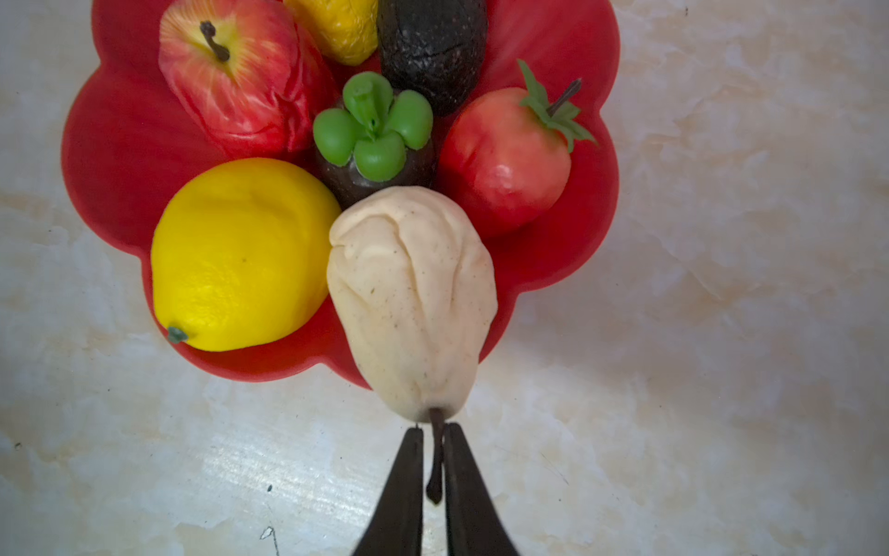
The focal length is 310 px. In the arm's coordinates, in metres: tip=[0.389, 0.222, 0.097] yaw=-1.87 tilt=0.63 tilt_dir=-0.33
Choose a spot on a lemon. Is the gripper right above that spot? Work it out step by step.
Lemon: pixel (239, 246)
Where the gripper would land: (435, 445)
Offset right in the picture: about -0.069 m
Offset up in the picture: about 0.057 m
Picture right, in the arm's axes = (cos(yaw), sin(yaw)) = (cos(-1.87), sin(-1.87)) = (-0.295, -0.956)
Picture up, in the arm's axes = (-sin(yaw), cos(yaw)) = (0.956, -0.295)
Move = offset right * picture right + offset up * picture up = -0.069 * (-0.295, -0.956) + 0.057 * (0.956, -0.295) = (0.075, 0.049) m
Goal = tip + move = (0.389, 0.222) + (0.075, 0.049) = (0.464, 0.271) m
Length of the move = sqrt(0.075^2 + 0.049^2) = 0.090 m
Lined up (within 0.02 m)? 0.090 >= 0.02, so no
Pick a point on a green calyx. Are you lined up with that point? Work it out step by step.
Green calyx: pixel (384, 124)
Where the gripper would land: (435, 445)
Offset right in the picture: about -0.023 m
Offset up in the picture: about 0.110 m
Picture right, in the arm's axes = (cos(yaw), sin(yaw)) = (cos(-1.87), sin(-1.87)) = (-0.295, -0.956)
Picture up, in the arm's axes = (-sin(yaw), cos(yaw)) = (0.956, -0.295)
Move = offset right * picture right + offset up * picture up = -0.023 * (-0.295, -0.956) + 0.110 * (0.956, -0.295) = (0.112, -0.010) m
Goal = tip + move = (0.389, 0.222) + (0.112, -0.010) = (0.501, 0.212) m
Length of the move = sqrt(0.112^2 + (-0.010)^2) = 0.112 m
Lined up (within 0.02 m)? 0.112 >= 0.02, so no
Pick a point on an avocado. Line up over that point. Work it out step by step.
Avocado: pixel (433, 33)
Where the gripper would land: (435, 445)
Offset right in the picture: about -0.002 m
Offset up in the picture: about 0.155 m
Picture right, in the arm's axes = (cos(yaw), sin(yaw)) = (cos(-1.87), sin(-1.87)) = (-0.295, -0.956)
Picture up, in the arm's axes = (-sin(yaw), cos(yaw)) = (0.956, -0.295)
Move = offset right * picture right + offset up * picture up = -0.002 * (-0.295, -0.956) + 0.155 * (0.956, -0.295) = (0.149, -0.044) m
Goal = tip + move = (0.389, 0.222) + (0.149, -0.044) = (0.538, 0.178) m
Length of the move = sqrt(0.149^2 + (-0.044)^2) = 0.155 m
Lined up to begin with (within 0.02 m)? 0.155 >= 0.02, so no
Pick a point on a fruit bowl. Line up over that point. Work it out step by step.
Fruit bowl: pixel (134, 145)
Where the gripper would land: (435, 445)
Offset right in the picture: about -0.144 m
Offset up in the picture: about 0.110 m
Picture right, in the arm's axes = (cos(yaw), sin(yaw)) = (cos(-1.87), sin(-1.87)) = (-0.295, -0.956)
Picture up, in the arm's axes = (-sin(yaw), cos(yaw)) = (0.956, -0.295)
Move = offset right * picture right + offset up * picture up = -0.144 * (-0.295, -0.956) + 0.110 * (0.956, -0.295) = (0.148, 0.105) m
Goal = tip + move = (0.389, 0.222) + (0.148, 0.105) = (0.537, 0.327) m
Length of the move = sqrt(0.148^2 + 0.105^2) = 0.181 m
Lined up to begin with (within 0.02 m)? 0.181 >= 0.02, so no
